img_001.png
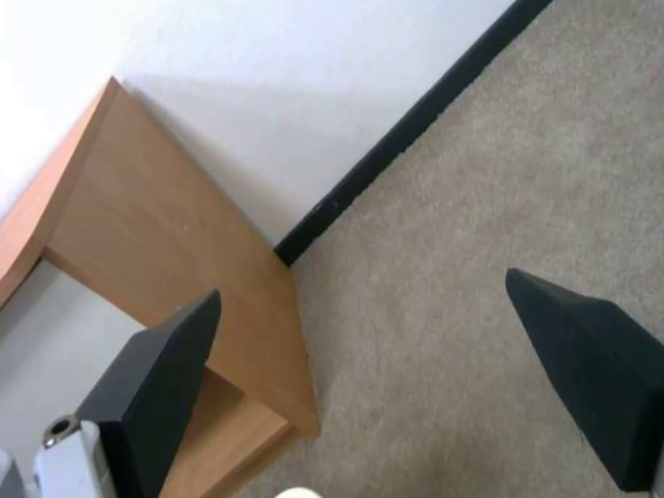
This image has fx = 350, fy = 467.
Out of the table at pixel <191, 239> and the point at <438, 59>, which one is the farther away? the point at <438, 59>
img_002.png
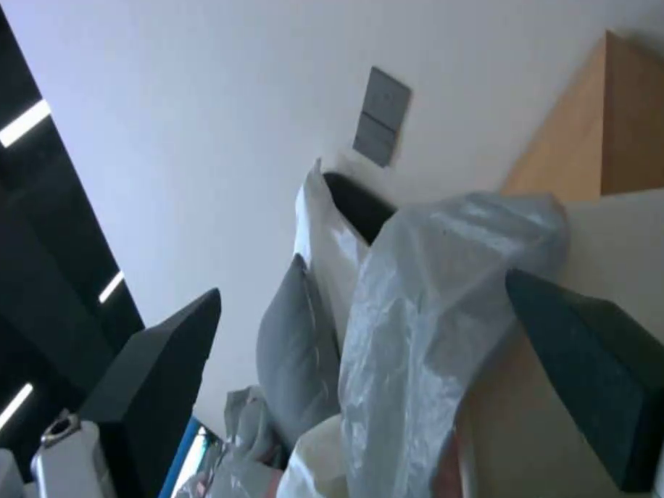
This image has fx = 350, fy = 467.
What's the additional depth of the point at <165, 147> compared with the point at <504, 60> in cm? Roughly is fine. about 64 cm
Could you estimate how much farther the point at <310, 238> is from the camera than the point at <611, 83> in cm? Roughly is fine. about 44 cm
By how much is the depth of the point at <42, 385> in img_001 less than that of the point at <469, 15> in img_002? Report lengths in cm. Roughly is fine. 21 cm
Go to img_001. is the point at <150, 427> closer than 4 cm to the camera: nope
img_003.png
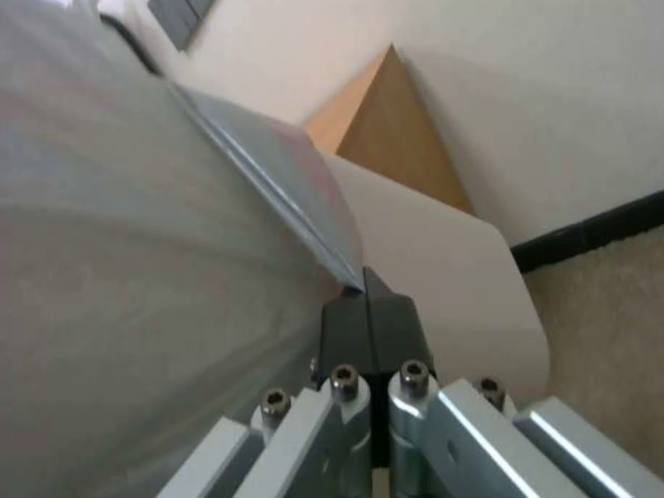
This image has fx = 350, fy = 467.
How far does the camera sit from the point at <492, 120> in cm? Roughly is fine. about 59 cm
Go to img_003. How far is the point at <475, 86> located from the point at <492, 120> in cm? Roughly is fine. about 6 cm
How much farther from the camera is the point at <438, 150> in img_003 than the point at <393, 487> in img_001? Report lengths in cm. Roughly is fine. 14 cm
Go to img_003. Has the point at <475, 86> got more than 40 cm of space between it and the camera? yep
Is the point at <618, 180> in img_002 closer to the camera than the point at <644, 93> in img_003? yep
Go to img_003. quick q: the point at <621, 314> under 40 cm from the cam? nope
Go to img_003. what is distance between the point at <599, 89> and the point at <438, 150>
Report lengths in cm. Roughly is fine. about 24 cm
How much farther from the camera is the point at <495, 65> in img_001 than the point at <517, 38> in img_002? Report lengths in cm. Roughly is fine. 12 cm
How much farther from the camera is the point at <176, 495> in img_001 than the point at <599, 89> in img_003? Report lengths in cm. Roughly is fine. 9 cm
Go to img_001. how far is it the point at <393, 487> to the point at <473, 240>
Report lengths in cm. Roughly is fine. about 31 cm
